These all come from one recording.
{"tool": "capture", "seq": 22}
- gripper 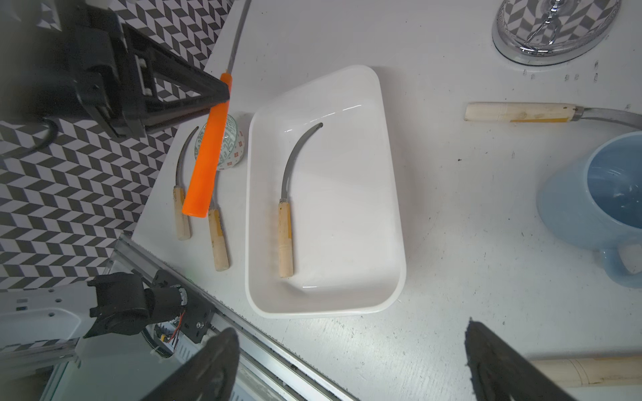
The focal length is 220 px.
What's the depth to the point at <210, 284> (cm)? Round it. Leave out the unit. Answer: 44
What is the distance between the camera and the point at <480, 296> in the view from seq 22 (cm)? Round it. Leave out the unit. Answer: 28
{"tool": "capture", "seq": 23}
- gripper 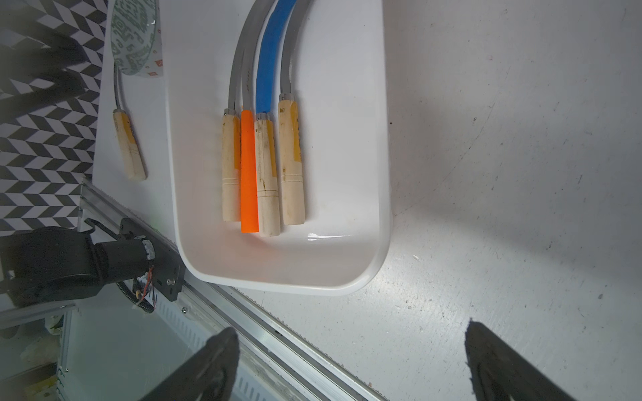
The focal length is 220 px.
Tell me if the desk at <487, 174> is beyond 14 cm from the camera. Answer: Yes
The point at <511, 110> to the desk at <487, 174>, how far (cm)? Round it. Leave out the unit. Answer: 5
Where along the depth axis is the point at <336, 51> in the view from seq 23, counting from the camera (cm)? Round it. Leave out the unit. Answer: 23
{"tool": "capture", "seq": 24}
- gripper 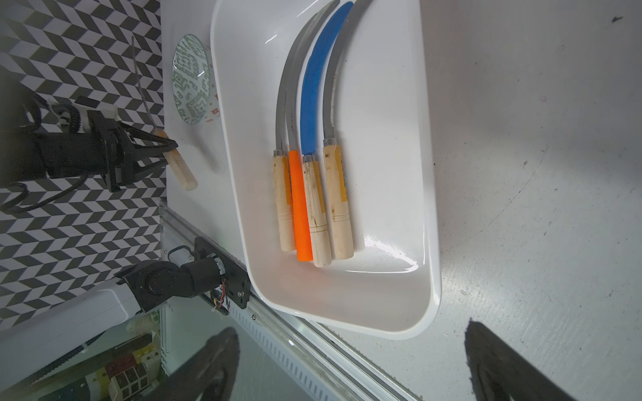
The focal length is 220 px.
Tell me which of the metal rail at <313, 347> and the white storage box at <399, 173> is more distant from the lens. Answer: metal rail
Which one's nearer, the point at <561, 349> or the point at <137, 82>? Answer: point at <561, 349>
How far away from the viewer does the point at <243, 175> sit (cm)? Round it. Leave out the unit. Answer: 30
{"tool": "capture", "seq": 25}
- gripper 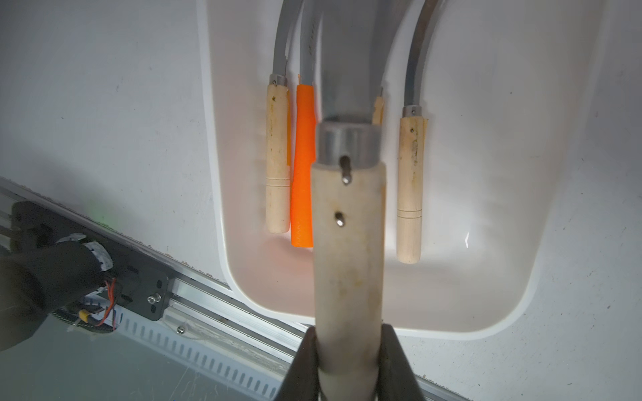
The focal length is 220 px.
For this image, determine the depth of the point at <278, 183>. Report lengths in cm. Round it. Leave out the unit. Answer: 21
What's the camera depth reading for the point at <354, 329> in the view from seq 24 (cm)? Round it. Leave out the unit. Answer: 20
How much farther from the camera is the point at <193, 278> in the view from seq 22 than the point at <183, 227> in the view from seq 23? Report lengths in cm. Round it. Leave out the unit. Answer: 21
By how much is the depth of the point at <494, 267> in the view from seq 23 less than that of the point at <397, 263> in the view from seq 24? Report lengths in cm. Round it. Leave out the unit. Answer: 6
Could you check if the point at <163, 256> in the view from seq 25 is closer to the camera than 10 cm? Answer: No
